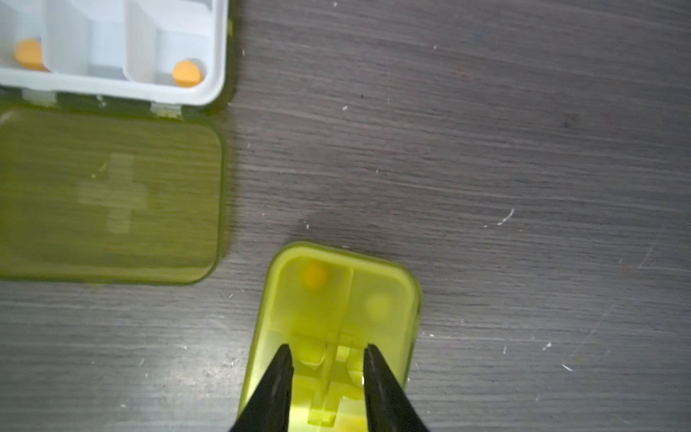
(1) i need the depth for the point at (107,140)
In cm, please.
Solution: That's 11.0 centimeters.
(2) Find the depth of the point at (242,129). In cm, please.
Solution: Its depth is about 11.5 centimeters.
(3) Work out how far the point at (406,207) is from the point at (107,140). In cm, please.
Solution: Estimated: 14.3 centimeters.
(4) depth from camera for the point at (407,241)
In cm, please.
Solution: Looks like 12.3 centimeters.
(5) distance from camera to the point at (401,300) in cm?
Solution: About 10.6 centimeters from the camera.
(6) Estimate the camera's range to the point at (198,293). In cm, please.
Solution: That's 11.7 centimeters.
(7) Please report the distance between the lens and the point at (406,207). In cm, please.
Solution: Close to 12.3 centimeters.
